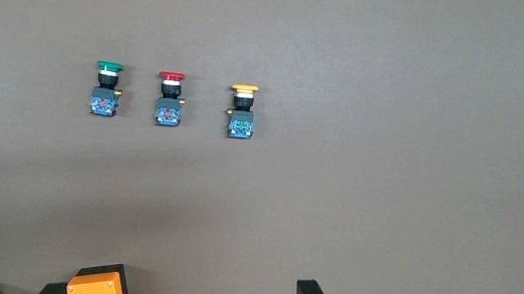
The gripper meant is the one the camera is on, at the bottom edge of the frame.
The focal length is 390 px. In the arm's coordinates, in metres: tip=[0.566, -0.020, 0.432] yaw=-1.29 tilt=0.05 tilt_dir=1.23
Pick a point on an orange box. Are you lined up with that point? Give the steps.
Orange box: pixel (97, 291)
Where the gripper would land: (211, 162)
Error right in the image: about -0.163 m
Error up in the image: about -0.178 m
Image right, in the arm's axes = (cos(yaw), sin(yaw)) = (cos(-1.29), sin(-1.29)) = (0.277, -0.961)
Image up, in the arm's axes = (-sin(yaw), cos(yaw)) = (0.961, 0.277)
Move = error right * image right + error up * image up = -0.163 * (0.277, -0.961) + (-0.178) * (0.961, 0.277) = (-0.216, 0.107) m
New position = tip + move = (0.566, -0.020) + (-0.216, 0.107) = (0.350, 0.087) m
Length of the move = sqrt((-0.216)^2 + 0.107^2) = 0.241 m
Lined up (within 0.02 m)? 0.241 >= 0.02, so no
